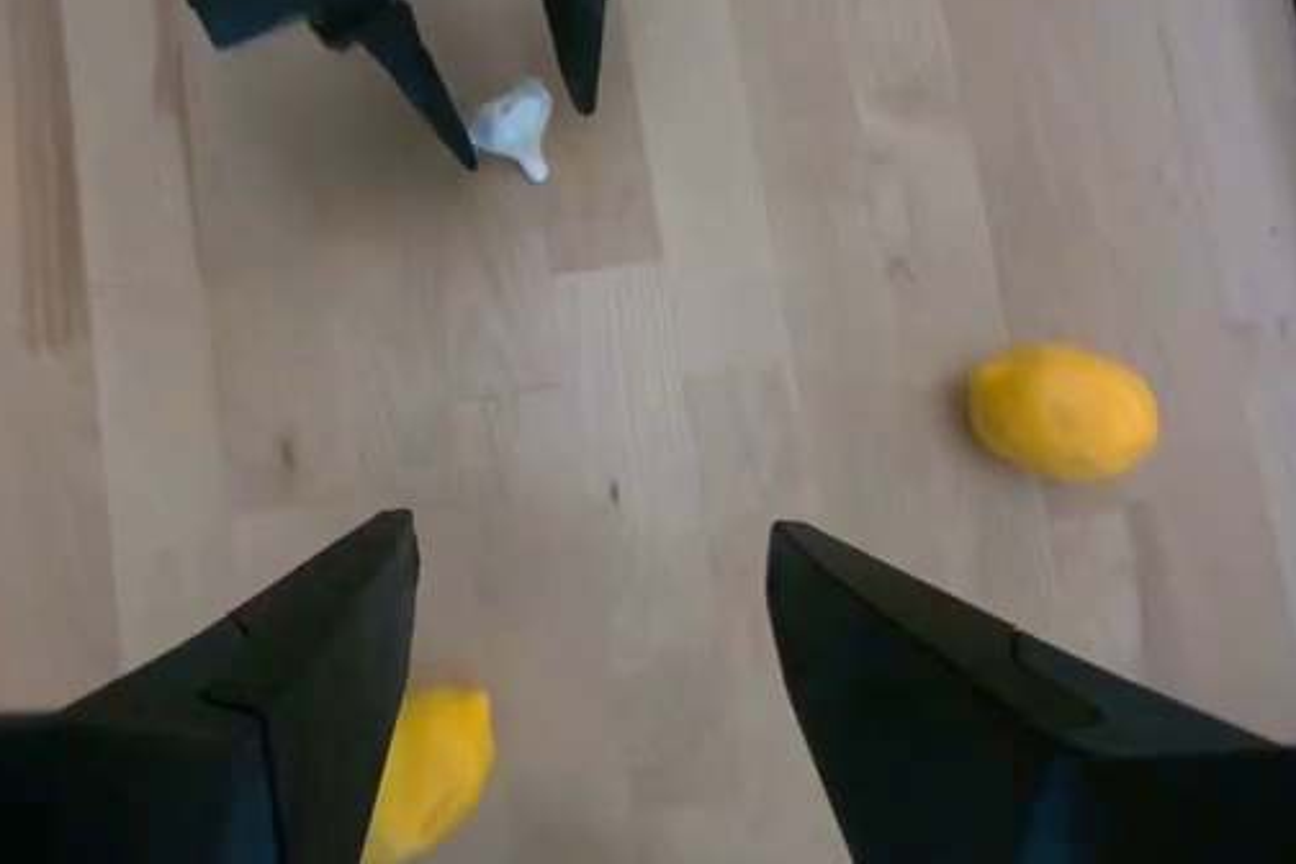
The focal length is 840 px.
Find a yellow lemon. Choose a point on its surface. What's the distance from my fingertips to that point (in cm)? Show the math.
Where the fingertips would meet: at (606, 548), depth ≈ 10.9 cm
Yellow lemon: at (1065, 410), depth ≈ 30.0 cm
Ahead = object depth − fingertip depth = 30.0 − 10.9 = 19.1 cm
Right of the fingertips ≈ 18.5 cm
Down from the fingertips ≈ -1.7 cm
Distance = √(ahead² + right² + down²) = √(19.1² + 18.5² + (-1.7)²) = 26.6 cm
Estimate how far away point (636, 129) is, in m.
0.351
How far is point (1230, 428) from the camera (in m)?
0.345
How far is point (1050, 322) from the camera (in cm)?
34.8
